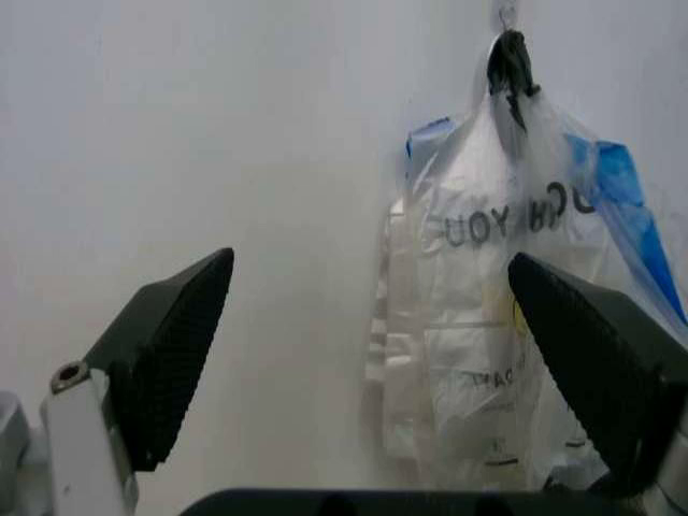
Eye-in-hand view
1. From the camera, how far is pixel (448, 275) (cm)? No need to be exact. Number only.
44
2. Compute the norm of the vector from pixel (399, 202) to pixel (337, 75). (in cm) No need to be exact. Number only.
14
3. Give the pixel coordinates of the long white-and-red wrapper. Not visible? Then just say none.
none
